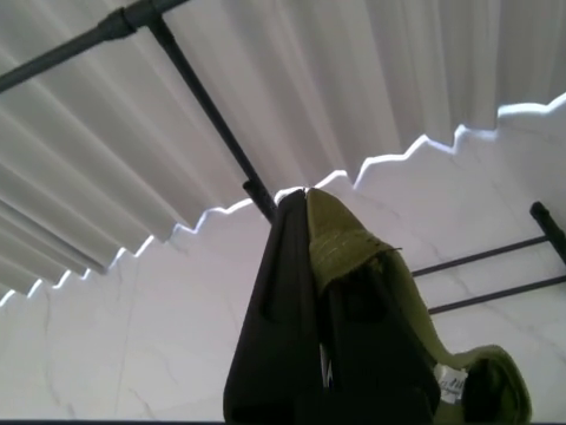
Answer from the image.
Q: From where this photo was taken, how far away is the spot at pixel (396, 180)? Round it.
A: 158 cm
Q: Give the depth of the spot at pixel (527, 313) relative to the camera. Round it.
A: 113 cm
Q: How far is the spot at pixel (396, 180) away from the spot at pixel (508, 249)? Round it.
A: 50 cm
Q: Quick one: depth of the spot at pixel (544, 308)? Round it.
A: 113 cm
Q: How far away does the spot at pixel (508, 249) sit from the point where this was shot? Round it.
A: 125 cm
Q: Please compute the straight-line distance between the spot at pixel (527, 313) and the spot at pixel (544, 308). Round it.
A: 5 cm
